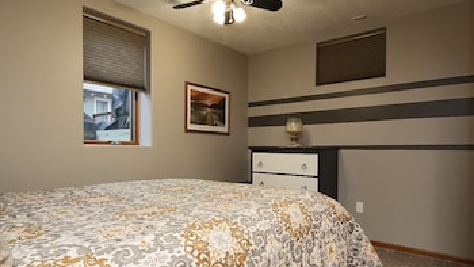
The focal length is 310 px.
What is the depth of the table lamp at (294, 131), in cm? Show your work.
Edge pixels: (294, 117), (294, 145)
Physical size ≈ 34.6 cm
Size in pixels = 145 - 117 = 28 px
Depth = focal length × physical size / size in pixels = 310 × 34.6 / 28 = 383.1 cm
